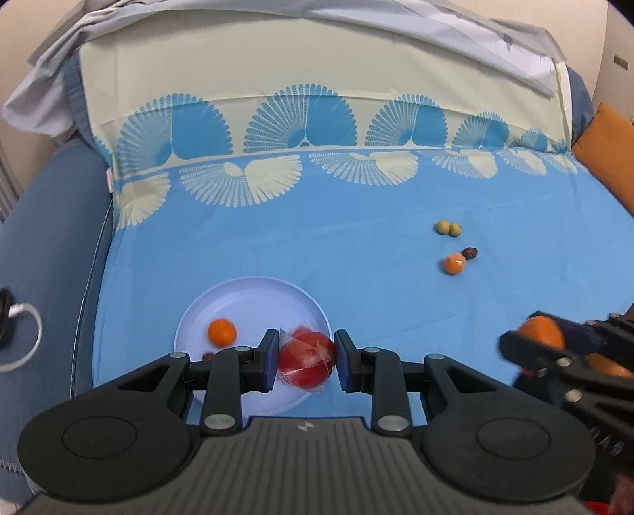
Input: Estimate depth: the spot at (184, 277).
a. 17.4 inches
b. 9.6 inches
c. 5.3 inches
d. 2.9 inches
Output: a
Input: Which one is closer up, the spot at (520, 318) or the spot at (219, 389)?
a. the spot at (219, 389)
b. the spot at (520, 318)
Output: a
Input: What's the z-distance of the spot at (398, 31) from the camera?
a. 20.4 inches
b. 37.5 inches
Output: a
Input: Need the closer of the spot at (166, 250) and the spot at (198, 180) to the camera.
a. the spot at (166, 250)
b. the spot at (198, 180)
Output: a
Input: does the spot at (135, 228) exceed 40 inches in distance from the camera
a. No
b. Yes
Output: a
